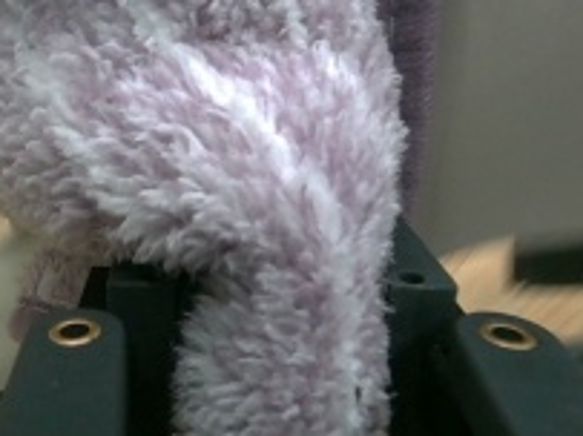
**Question:** Estimate the camera's range to the fuzzy lilac sock located at (159, 144).
**Answer:** 74 mm

**Question:** What's the camera's distance to pixel (446, 405)?
**Answer:** 76 mm

**Question:** Please report the distance between the lens and pixel (56, 15).
**Answer:** 75 mm

